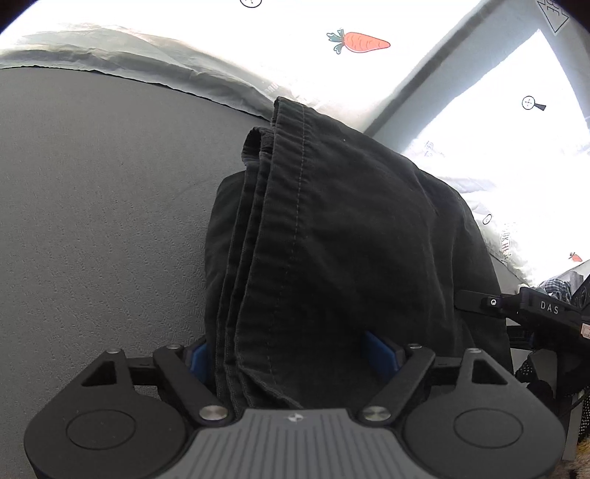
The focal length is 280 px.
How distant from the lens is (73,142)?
0.17 m

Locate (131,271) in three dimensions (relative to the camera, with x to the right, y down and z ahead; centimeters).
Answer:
(-10.4, 0.1, 15.5)

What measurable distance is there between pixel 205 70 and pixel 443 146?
1.149 feet

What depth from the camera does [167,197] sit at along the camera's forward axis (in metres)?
0.19

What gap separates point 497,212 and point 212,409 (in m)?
0.61

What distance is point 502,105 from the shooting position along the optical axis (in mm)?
256

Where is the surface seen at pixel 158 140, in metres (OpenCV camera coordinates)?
(-0.125, -0.119, 0.214)

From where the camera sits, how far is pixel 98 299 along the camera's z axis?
13.6 cm

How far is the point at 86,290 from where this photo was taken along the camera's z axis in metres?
0.13

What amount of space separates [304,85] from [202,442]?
36.9 centimetres

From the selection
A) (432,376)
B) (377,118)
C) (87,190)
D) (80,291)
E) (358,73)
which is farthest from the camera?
(377,118)

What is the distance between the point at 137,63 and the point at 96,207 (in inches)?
9.24

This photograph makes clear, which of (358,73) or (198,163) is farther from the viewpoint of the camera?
(358,73)

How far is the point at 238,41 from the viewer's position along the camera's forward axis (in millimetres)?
247

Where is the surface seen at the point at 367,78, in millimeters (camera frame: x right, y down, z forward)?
(90, -237, 273)

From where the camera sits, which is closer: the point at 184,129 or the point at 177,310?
the point at 177,310

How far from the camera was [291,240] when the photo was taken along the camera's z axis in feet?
0.38

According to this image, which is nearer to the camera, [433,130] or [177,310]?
[177,310]

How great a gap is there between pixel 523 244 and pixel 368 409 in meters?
0.75

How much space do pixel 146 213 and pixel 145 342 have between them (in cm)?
9.3

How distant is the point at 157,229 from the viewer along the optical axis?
0.18 meters

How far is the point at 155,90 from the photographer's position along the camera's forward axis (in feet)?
0.80

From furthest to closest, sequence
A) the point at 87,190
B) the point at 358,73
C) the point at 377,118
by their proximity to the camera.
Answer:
the point at 377,118, the point at 358,73, the point at 87,190
